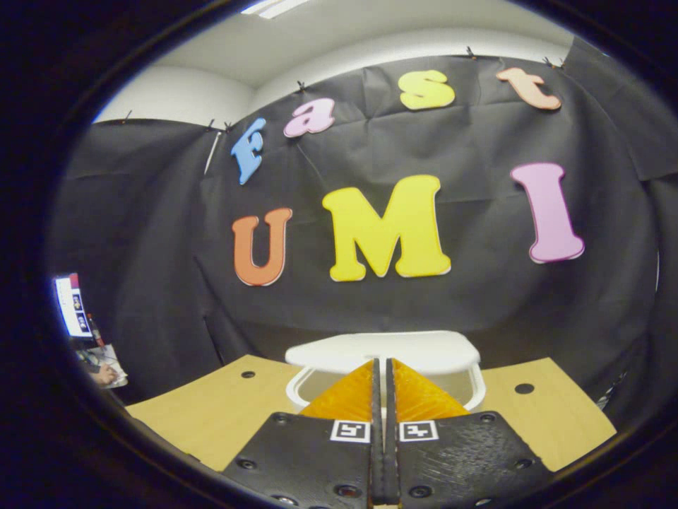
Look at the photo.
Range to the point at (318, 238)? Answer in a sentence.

By my estimate, the point at (318, 238) is 707 mm from the camera.

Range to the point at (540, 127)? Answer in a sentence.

By my estimate, the point at (540, 127) is 353 mm from the camera.

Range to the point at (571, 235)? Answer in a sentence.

By my estimate, the point at (571, 235) is 330 mm from the camera.

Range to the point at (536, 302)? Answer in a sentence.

By my estimate, the point at (536, 302) is 404 mm from the camera.

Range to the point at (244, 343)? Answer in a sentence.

By my estimate, the point at (244, 343) is 874 mm from the camera.

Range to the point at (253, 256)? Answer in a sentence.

By my estimate, the point at (253, 256) is 831 mm from the camera.

